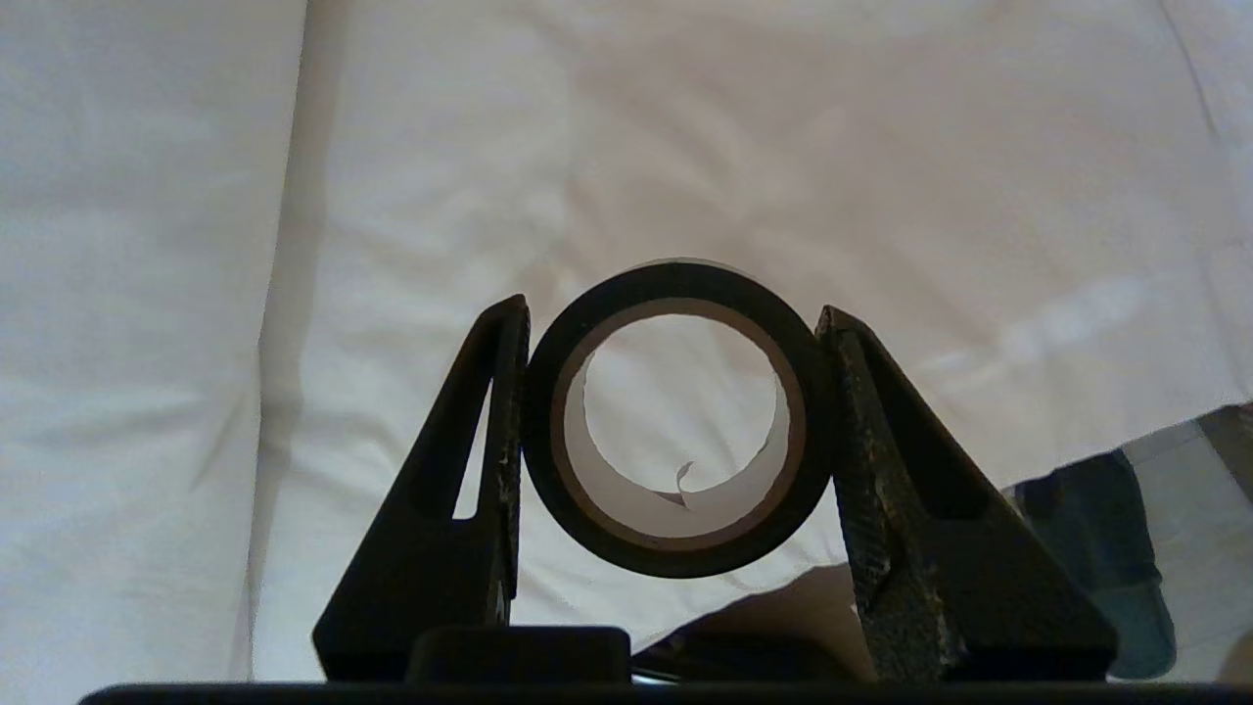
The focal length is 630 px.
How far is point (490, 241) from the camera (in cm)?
23.0
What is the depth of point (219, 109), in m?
0.191
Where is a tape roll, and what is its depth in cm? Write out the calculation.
Position in the image: (672, 535)
Opposite edges: (678, 260), (678, 577)
Size in pixels = 577 − 260 = 317 px
Physical size ≈ 4.6 cm
Distance = focal length × physical size ÷ size in pixels = 630 × 4.6 ÷ 317 = 9.1 cm
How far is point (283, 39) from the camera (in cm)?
21.3
